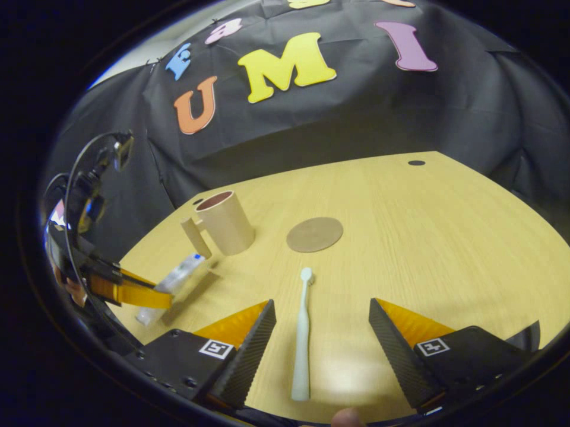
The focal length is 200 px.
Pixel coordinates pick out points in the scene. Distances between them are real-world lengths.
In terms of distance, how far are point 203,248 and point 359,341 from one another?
0.804ft

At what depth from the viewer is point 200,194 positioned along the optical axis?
89.1cm

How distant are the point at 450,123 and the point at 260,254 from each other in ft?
2.38

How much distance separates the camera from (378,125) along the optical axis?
510 millimetres

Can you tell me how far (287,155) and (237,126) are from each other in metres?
0.26

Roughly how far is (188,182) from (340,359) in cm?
102.9

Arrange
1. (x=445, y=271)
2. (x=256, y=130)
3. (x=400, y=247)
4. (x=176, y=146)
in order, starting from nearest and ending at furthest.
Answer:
(x=445, y=271)
(x=400, y=247)
(x=256, y=130)
(x=176, y=146)

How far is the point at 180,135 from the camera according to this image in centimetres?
80.2

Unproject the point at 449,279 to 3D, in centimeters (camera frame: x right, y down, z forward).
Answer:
(16.4, 7.7, 13.0)

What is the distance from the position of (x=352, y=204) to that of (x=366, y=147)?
0.37m

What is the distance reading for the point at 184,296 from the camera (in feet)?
0.80

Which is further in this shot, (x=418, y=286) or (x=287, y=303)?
(x=287, y=303)

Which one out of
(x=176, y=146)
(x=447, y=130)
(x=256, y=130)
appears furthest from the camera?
(x=176, y=146)

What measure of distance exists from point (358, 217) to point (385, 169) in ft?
0.87

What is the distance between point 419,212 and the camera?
24.6 centimetres

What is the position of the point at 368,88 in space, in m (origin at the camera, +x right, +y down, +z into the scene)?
(0.238, -0.467, 0.443)

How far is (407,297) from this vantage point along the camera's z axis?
138 millimetres

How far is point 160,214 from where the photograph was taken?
3.181 ft

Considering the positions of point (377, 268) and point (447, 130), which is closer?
point (377, 268)

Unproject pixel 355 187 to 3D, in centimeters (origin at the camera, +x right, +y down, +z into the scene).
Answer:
(15.6, -6.6, 39.8)

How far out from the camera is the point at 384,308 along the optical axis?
0.347 feet

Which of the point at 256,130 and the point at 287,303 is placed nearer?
the point at 287,303

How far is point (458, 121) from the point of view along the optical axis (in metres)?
0.37
